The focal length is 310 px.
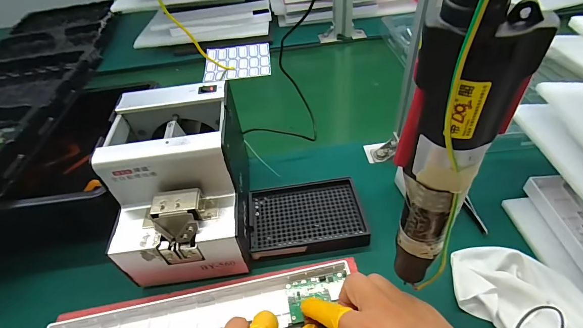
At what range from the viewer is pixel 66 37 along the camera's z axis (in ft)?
3.052

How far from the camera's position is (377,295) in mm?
263

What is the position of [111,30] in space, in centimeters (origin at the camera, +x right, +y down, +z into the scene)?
(-52.6, -39.1, 91.9)

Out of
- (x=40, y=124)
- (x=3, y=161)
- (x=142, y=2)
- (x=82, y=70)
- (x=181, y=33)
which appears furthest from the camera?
(x=181, y=33)

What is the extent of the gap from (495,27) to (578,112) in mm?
320

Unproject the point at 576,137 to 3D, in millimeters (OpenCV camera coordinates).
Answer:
(295, -28, 327)

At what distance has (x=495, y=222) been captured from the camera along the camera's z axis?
37.0 centimetres

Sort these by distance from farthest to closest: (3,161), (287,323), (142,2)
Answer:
(142,2) → (3,161) → (287,323)

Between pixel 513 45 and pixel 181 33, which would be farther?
pixel 181 33

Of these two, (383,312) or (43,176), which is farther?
(43,176)

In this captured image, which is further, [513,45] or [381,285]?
[381,285]

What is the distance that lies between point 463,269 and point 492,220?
83mm

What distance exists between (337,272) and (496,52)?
0.267 metres

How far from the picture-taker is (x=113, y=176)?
301mm

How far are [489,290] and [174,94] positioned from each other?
0.393 meters

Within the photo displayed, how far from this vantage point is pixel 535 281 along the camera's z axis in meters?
0.313

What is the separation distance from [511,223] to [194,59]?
2.331ft

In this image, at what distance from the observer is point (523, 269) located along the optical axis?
32.2 cm

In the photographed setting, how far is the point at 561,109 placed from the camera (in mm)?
349

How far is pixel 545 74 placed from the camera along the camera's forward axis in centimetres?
56.8

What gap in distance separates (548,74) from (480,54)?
0.602 meters

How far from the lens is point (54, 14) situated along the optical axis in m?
1.054

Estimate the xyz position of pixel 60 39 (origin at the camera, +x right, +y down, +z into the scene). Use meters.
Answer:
(-0.688, -0.371, 0.937)
